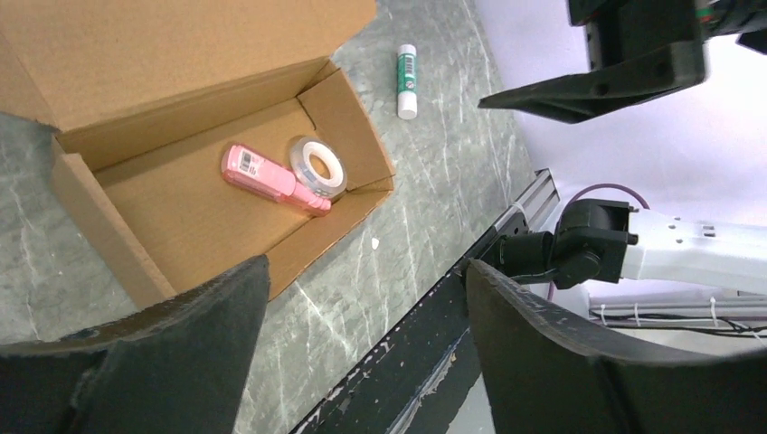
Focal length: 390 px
Does moving the pink translucent tube at <251, 172> to the image centre require decreasing its x-coordinate?
No.

If the left and right halves of the photo were swapped, would the pink translucent tube at <251, 172> end up in the left half?
No.

